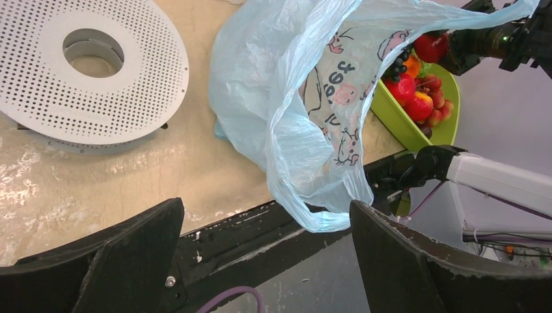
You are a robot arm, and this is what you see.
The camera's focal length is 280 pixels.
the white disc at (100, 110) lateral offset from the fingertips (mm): left 179
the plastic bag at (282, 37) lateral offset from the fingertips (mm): right 12
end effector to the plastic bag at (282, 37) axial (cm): 24.4
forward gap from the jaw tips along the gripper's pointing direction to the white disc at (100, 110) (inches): 5.9
